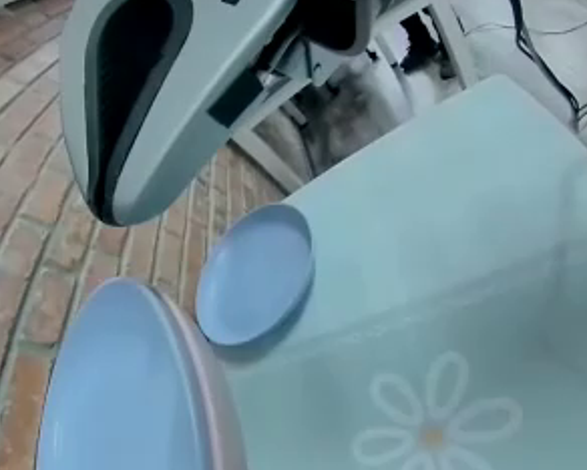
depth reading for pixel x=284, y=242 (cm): 54
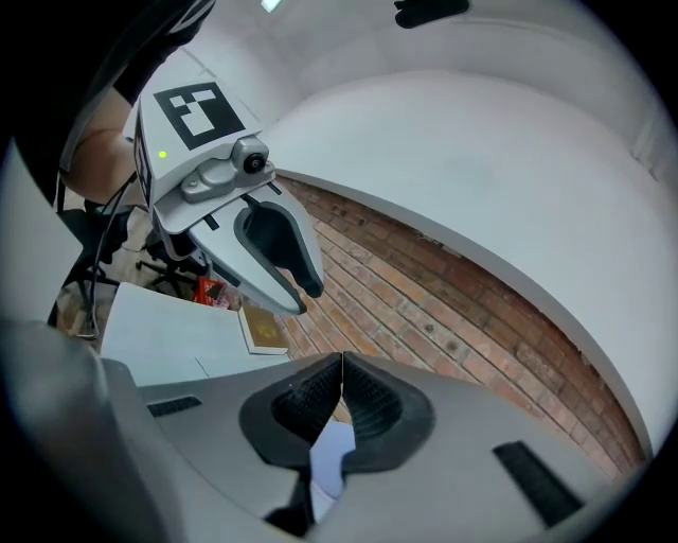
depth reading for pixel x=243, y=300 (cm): 93
